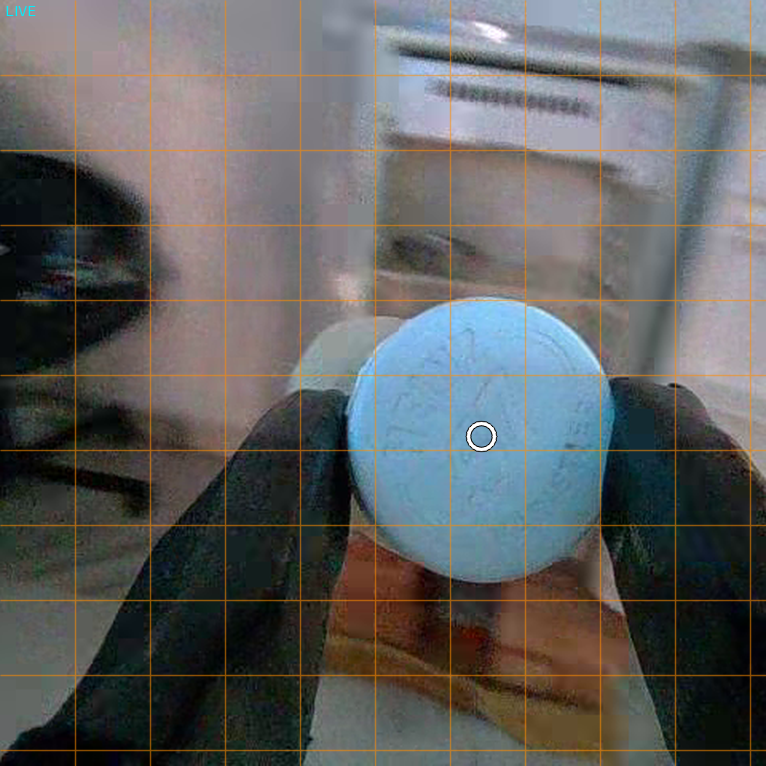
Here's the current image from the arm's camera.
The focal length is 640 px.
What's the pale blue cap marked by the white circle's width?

Roughly 3.7 cm

